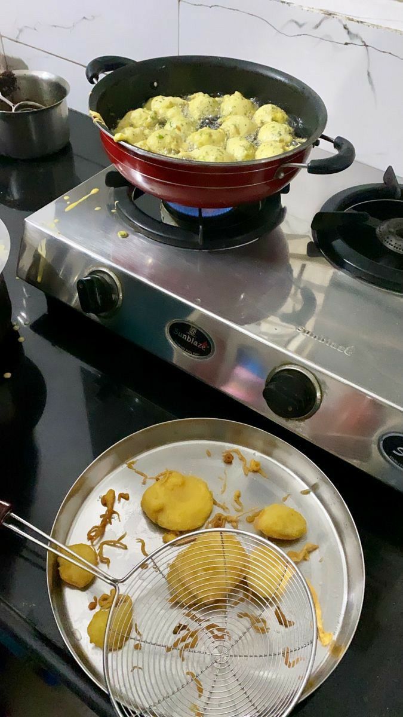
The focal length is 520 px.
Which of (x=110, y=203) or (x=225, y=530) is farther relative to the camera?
(x=110, y=203)

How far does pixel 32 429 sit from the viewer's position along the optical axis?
2.04ft

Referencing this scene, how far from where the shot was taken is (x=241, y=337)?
1.78 feet

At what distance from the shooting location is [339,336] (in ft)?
1.78

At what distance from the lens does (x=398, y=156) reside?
2.63 ft

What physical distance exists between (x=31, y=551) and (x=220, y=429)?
0.24 meters

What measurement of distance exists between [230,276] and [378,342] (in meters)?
0.18

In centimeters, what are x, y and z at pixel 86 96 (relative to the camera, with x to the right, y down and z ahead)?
(-24, -55, 109)

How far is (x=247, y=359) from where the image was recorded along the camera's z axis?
556 millimetres

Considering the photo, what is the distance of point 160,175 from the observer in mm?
538

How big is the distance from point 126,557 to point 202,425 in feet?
0.56

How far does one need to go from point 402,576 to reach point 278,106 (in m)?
0.59

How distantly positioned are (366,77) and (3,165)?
65cm

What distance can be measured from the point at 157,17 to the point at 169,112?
343 millimetres

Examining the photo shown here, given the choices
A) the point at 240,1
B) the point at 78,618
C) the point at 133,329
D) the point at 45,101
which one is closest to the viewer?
the point at 78,618

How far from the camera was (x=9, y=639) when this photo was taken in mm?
499

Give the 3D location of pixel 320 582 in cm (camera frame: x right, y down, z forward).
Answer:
(12, 22, 51)

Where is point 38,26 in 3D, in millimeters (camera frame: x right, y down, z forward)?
(-326, -663, 1044)

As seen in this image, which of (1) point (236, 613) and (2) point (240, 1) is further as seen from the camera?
(2) point (240, 1)

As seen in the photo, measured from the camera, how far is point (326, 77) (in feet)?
2.58

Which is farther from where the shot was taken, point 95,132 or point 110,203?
point 95,132

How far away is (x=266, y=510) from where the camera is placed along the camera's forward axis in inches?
21.4

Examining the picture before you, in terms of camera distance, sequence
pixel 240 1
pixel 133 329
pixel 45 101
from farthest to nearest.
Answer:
pixel 45 101 → pixel 240 1 → pixel 133 329
